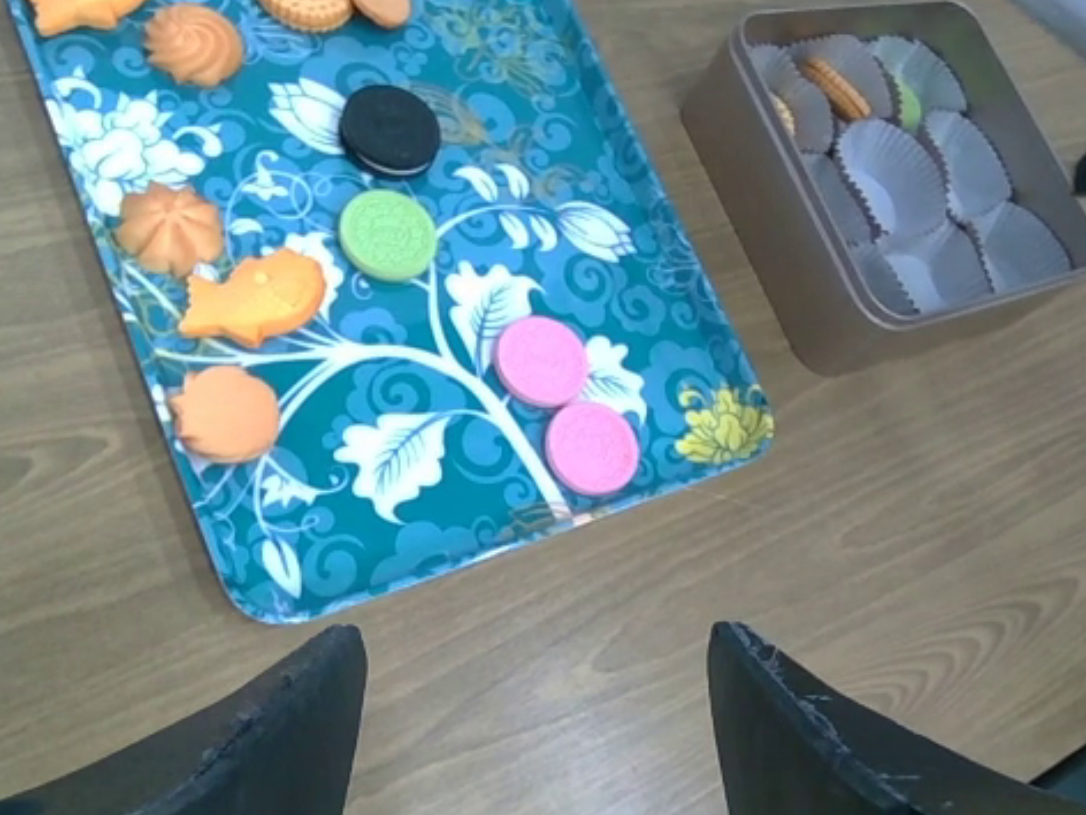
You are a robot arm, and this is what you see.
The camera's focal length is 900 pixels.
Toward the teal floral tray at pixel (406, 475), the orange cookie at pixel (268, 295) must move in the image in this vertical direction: down.
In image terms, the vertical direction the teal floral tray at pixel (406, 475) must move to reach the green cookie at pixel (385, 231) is up.
